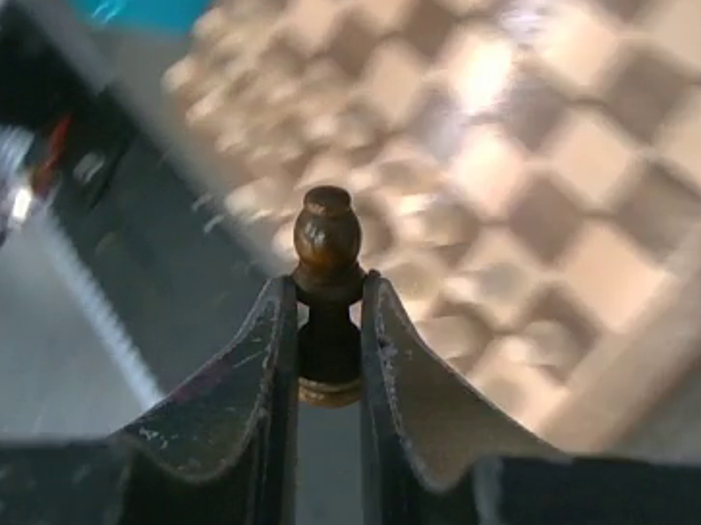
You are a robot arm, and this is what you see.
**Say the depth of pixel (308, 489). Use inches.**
15.7 in

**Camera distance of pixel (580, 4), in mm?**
270 mm

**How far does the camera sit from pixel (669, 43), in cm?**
25.1 cm

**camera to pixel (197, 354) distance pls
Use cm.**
44.9 cm

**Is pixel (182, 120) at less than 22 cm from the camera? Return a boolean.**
false

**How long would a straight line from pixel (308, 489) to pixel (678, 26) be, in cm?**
28.0 cm

